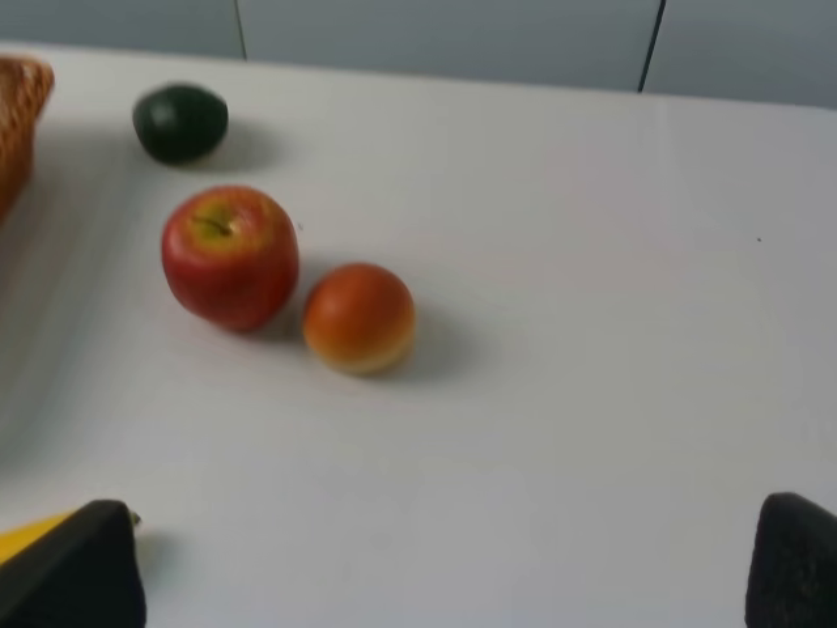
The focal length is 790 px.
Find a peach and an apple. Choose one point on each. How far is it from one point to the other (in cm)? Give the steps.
Peach: pixel (360, 318), depth ~ 43.2 cm
Apple: pixel (232, 255), depth ~ 43.9 cm
Gap in the image plane ~ 7.9 cm
Depth gap = 43.9 - 43.2 = 0.7 cm
Straight-line distance = sqrt(gap in the image plane**2 + depth gap**2) = sqrt(7.9**2 + 0.7**2) = 7.9 cm
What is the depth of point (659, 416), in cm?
45.5
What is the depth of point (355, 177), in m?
0.567
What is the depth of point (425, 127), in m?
0.605
